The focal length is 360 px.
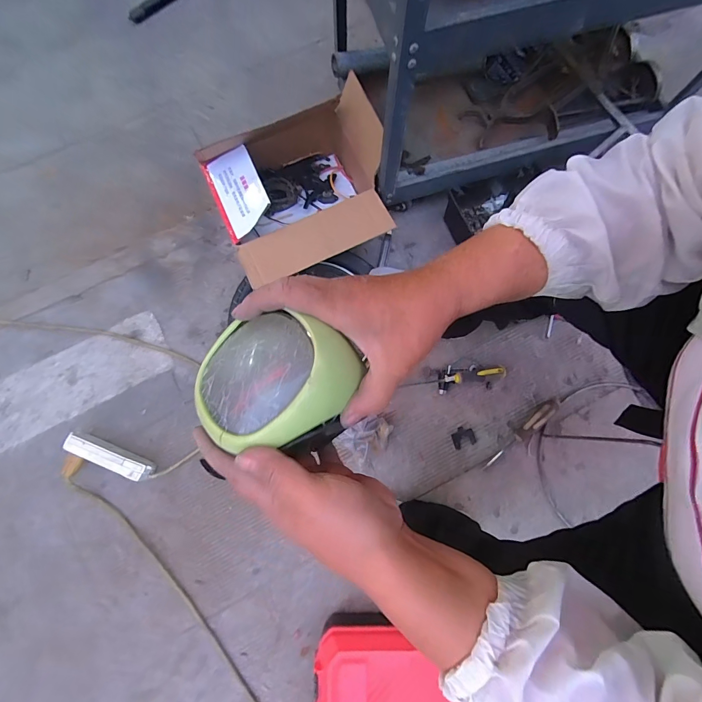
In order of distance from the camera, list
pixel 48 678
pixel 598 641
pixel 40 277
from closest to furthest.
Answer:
pixel 598 641
pixel 48 678
pixel 40 277

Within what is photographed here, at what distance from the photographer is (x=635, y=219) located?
0.259 m

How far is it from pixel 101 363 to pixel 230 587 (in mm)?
567

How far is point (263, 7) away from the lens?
99.8 centimetres

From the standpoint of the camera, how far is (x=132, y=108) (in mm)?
948

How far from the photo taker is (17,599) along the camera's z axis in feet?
2.379

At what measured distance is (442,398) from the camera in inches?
31.29

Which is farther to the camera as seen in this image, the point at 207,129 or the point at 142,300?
the point at 207,129

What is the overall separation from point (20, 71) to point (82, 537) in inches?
48.28

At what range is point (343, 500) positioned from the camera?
0.716ft

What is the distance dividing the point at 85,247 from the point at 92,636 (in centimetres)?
84.9

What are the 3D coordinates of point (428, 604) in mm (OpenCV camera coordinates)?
(45, 149, 211)

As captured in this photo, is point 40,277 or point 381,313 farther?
point 40,277

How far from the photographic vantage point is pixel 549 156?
799 mm

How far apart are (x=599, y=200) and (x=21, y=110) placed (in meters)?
1.399

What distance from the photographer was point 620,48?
816mm

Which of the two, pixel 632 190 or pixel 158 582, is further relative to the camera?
pixel 158 582

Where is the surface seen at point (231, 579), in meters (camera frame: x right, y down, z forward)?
(-0.248, 0.475, 0.745)

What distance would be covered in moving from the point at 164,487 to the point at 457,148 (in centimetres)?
102.4

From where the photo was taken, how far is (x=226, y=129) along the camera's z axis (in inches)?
36.38

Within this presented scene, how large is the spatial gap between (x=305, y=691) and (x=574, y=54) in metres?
1.470

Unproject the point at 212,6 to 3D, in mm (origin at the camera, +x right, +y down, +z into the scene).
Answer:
(-378, -941, 978)

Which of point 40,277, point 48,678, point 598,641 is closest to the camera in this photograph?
point 598,641
